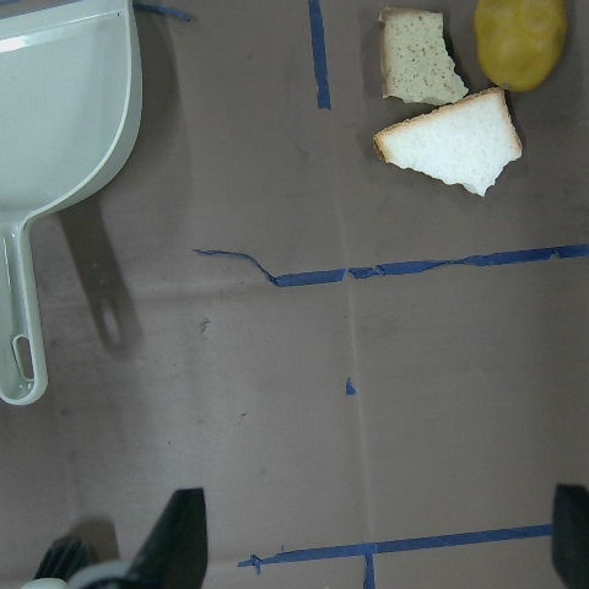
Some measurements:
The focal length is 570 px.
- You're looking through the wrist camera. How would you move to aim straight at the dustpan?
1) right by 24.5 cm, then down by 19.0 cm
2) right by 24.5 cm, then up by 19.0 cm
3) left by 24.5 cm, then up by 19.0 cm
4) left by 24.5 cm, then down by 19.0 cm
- 3
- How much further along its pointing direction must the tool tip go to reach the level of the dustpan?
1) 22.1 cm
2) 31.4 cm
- 2
